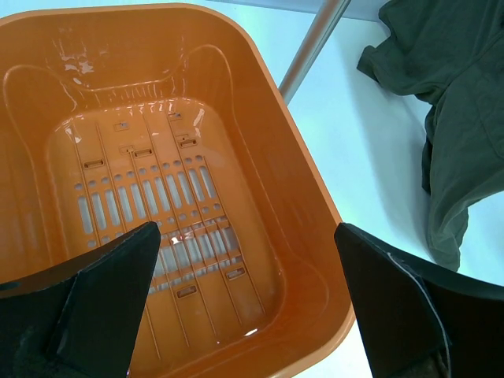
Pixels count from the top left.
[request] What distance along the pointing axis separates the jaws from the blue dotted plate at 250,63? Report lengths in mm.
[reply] There isn't a blue dotted plate in this view.
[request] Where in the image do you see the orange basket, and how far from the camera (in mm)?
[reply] 299,181, 317 mm
